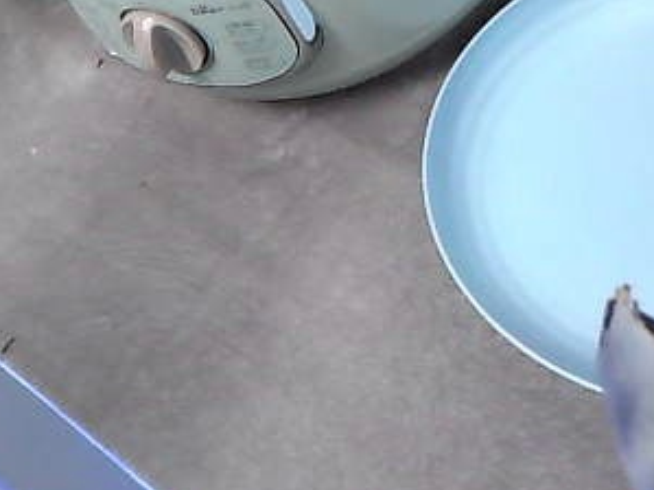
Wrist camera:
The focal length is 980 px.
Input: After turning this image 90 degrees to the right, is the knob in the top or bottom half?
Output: Top.
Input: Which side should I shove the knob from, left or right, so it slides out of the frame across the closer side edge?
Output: Right.
